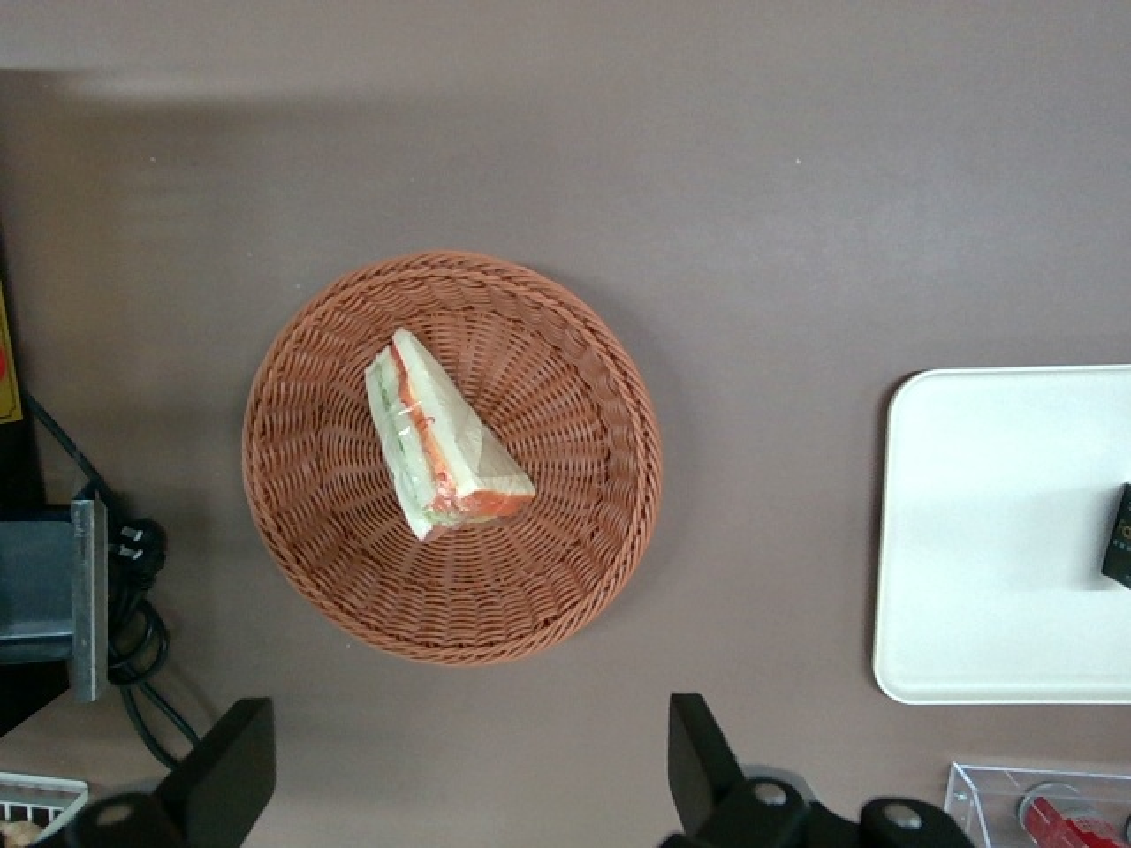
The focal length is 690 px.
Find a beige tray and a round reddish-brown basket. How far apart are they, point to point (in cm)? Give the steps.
Beige tray: pixel (988, 566), depth ≈ 51.9 cm
Round reddish-brown basket: pixel (449, 608), depth ≈ 52.6 cm
Offset across the image ≈ 41.3 cm
Depth offset = 52.6 - 51.9 = 0.7 cm
Straight-line distance = sqrt(offset across the image^2 + depth offset^2) = sqrt(41.3^2 + 0.7^2) = 41.3 cm
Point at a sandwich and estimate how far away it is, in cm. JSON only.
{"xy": [439, 444], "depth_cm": 41.7}
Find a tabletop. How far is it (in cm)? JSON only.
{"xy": [796, 195], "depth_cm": 48.1}
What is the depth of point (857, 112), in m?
0.470
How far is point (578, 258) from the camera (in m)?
0.496
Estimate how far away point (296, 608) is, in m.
0.556
